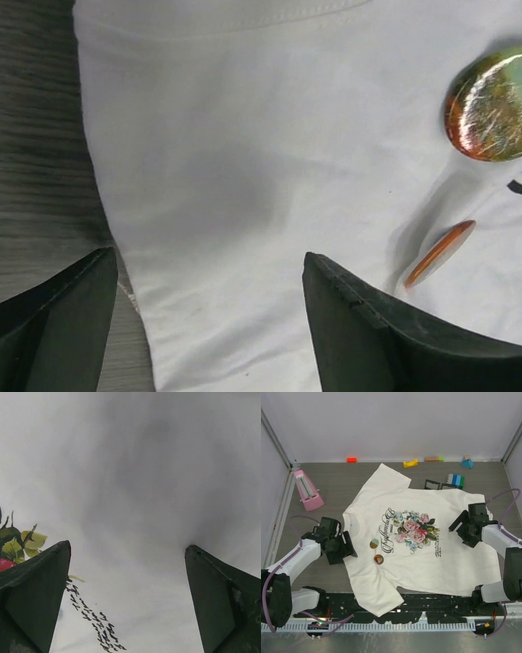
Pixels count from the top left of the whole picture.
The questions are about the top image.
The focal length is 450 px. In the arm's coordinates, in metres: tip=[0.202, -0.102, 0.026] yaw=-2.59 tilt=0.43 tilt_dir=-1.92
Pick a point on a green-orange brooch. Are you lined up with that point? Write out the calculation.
Green-orange brooch: at (511, 102)
Going straight down, the gripper lands at: (194, 235)
Gap right in the image ≈ 0.117 m
Gap up in the image ≈ 0.040 m
Image right, in the arm's axes = (cos(yaw), sin(yaw)) = (cos(-2.59), sin(-2.59)) = (-0.852, -0.524)
Image up, in the arm's axes = (-sin(yaw), cos(yaw)) = (0.524, -0.852)
Move = gap right × image right + gap up × image up = 0.117 × (-0.852, -0.524) + 0.040 × (0.524, -0.852) = (-0.079, -0.095) m
Target = tip + move = (0.202, -0.102) + (-0.079, -0.095) = (0.123, -0.197) m
Length of the move = √((-0.079)² + (-0.095)²) = 0.124 m
Lined up (within 0.02 m)? 0.124 ≥ 0.02, so no
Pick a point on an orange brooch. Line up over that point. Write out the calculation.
Orange brooch: at (439, 253)
Going straight down, the gripper lands at: (194, 235)
Gap right in the image ≈ 0.111 m
Gap up in the image ≈ -0.032 m
Image right, in the arm's axes = (cos(yaw), sin(yaw)) = (cos(-2.59), sin(-2.59)) = (-0.852, -0.524)
Image up, in the arm's axes = (-sin(yaw), cos(yaw)) = (0.524, -0.852)
Move = gap right × image right + gap up × image up = 0.111 × (-0.852, -0.524) + (-0.032) × (0.524, -0.852) = (-0.111, -0.031) m
Target = tip + move = (0.202, -0.102) + (-0.111, -0.031) = (0.091, -0.133) m
Length of the move = √((-0.111)² + (-0.031)²) = 0.115 m
Lined up before moving (within 0.02 m)? 0.115 ≥ 0.02, so no
